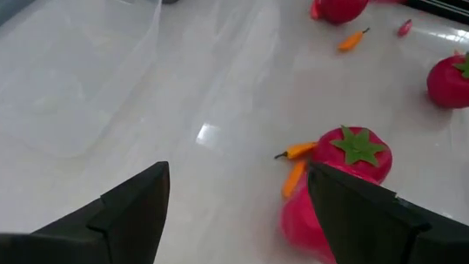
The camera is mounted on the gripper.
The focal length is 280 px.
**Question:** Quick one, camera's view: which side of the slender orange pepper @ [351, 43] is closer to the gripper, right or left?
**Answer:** left

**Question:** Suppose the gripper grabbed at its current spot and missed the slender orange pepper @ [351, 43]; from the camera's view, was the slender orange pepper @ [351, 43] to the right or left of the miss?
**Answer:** right

